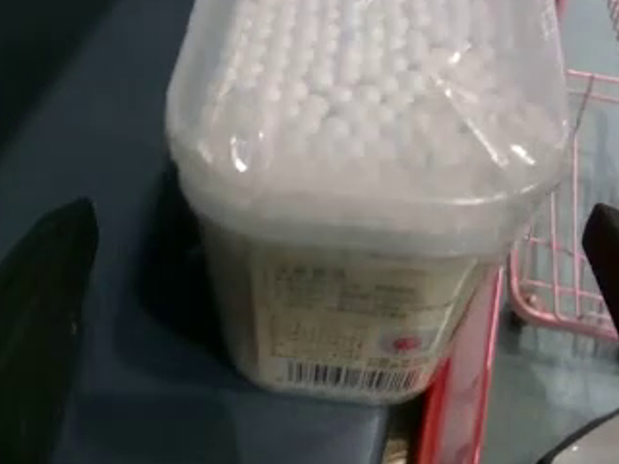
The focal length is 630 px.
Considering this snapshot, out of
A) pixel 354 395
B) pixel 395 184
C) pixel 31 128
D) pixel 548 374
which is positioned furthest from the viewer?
pixel 548 374

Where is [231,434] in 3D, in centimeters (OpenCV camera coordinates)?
(-1.9, 4.8, 15.1)

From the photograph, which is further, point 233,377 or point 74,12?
point 74,12

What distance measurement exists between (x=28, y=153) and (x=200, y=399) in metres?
0.10

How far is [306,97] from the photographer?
0.324ft

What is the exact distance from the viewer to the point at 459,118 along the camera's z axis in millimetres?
97

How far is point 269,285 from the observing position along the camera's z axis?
10.8cm

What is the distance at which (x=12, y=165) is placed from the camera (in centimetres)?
20.0

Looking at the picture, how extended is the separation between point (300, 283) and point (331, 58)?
0.120 feet

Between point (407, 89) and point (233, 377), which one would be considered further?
point (233, 377)

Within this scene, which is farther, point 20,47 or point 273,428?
point 20,47

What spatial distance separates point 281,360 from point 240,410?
25mm

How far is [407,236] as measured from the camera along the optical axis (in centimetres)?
9.2

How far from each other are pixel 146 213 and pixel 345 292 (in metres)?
0.10

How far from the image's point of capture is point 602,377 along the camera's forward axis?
1.04 m

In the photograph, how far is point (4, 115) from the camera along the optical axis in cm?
21.1

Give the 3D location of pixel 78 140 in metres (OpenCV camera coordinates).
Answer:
(-0.074, -0.029, 0.205)

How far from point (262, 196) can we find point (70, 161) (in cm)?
13.0

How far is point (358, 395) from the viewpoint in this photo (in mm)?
150

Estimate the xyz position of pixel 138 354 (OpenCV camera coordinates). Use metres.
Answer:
(-0.044, 0.032, 0.163)

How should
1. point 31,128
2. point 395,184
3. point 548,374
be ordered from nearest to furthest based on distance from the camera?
point 395,184 < point 31,128 < point 548,374

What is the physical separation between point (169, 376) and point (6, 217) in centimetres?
7.5

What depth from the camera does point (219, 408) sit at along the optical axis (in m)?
0.15
